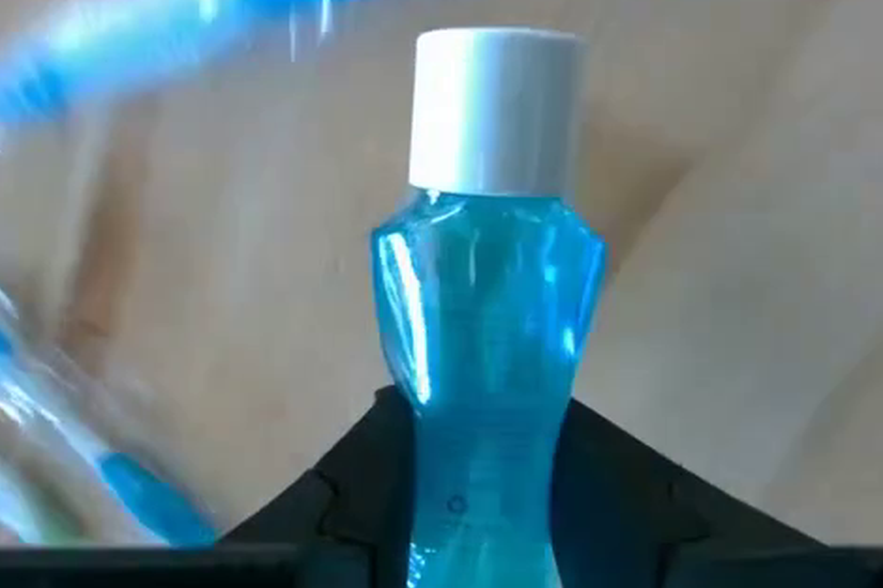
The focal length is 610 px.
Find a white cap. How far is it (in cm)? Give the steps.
Pixel: (496, 115)
Endpoints: (413, 105), (578, 117)
Span in pixels = sqrt((578 - 413)^2 + (117 - 105)^2) = 165 px
Real span: about 2.2 cm
Depth = focal length * real span / span in pixels = 610 * 2.2 / 165 = 8.1 cm
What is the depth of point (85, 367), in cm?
16.9
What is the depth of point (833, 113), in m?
0.116
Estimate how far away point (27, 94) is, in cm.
14.9
